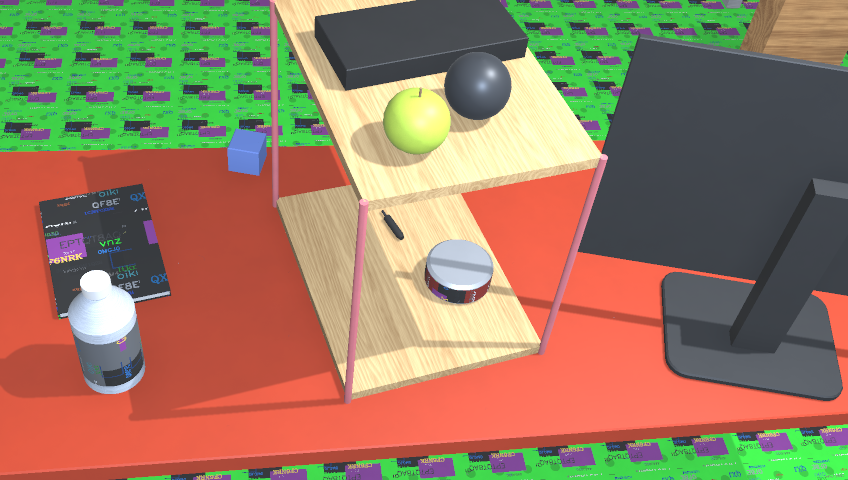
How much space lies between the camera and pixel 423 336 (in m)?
1.188

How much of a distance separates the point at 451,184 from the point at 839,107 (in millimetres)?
404

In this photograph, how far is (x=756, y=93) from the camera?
983 millimetres

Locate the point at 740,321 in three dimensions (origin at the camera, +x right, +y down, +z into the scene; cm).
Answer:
(39.0, 10.1, 121.0)

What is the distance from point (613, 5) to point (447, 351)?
234.0 cm

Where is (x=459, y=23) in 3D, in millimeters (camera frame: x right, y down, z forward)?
(38, -232, 1051)

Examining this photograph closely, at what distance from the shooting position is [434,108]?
35.67 inches

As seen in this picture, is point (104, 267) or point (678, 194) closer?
point (678, 194)

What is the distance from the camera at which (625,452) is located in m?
2.084

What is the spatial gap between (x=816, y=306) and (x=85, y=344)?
2.991 ft

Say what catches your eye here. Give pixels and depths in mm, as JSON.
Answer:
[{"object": "ball", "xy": [477, 85], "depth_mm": 938}, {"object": "can", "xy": [458, 271], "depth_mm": 1218}]

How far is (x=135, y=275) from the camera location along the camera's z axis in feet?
3.967

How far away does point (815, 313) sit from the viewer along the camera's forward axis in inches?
50.53

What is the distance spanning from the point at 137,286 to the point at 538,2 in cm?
229.9

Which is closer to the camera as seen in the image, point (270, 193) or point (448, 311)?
point (448, 311)

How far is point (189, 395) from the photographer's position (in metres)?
1.113

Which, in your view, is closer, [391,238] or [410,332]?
[410,332]

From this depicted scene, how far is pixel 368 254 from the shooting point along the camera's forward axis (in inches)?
49.93
